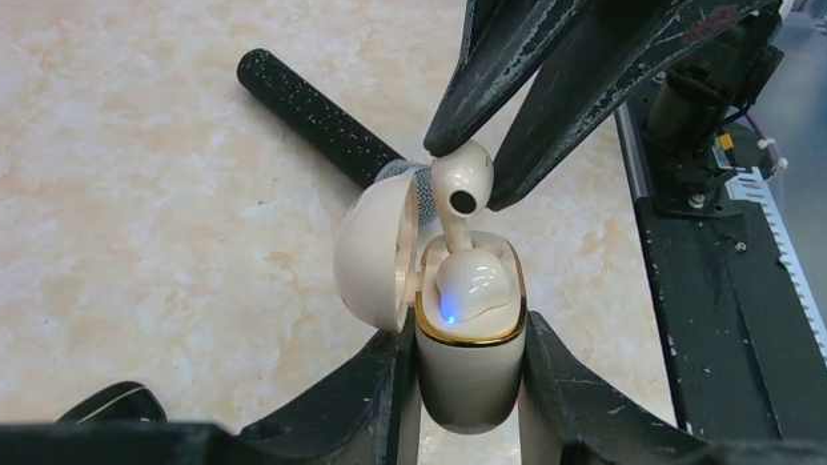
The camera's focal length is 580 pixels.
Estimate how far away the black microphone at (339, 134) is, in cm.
45.7
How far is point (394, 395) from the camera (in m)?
0.093
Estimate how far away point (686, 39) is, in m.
0.120
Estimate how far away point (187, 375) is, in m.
0.353
